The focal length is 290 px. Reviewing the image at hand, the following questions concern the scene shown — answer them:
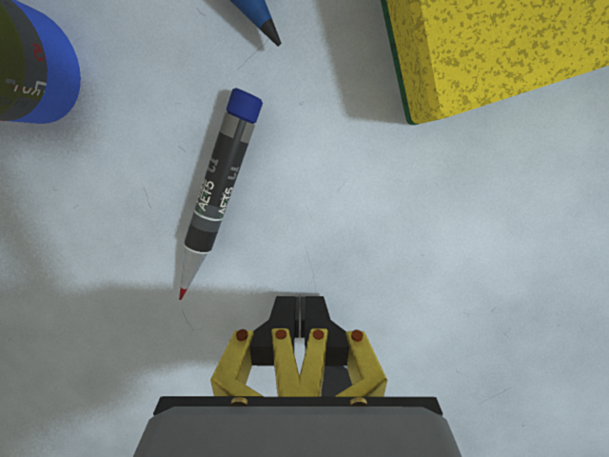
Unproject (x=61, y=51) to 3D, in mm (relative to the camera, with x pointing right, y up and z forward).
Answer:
(-91, 66, 109)

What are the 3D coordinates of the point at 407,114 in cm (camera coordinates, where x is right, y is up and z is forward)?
(3.9, 4.3, 11.0)

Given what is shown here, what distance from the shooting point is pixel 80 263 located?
0.141 metres

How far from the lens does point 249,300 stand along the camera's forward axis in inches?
5.55

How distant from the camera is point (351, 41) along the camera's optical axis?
10.9 centimetres

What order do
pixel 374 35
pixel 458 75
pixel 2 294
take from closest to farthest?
pixel 458 75 → pixel 374 35 → pixel 2 294

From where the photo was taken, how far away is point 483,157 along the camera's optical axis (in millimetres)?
117

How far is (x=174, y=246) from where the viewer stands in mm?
135

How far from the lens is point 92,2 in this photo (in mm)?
110

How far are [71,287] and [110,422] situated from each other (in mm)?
86

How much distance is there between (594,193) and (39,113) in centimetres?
22.2

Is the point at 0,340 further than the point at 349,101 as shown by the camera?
Yes

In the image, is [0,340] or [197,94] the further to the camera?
[0,340]

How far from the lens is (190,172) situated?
0.126 metres

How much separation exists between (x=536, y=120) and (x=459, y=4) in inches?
2.42

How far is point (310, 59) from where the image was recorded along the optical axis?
11.1 centimetres

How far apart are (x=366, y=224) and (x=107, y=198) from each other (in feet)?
0.384
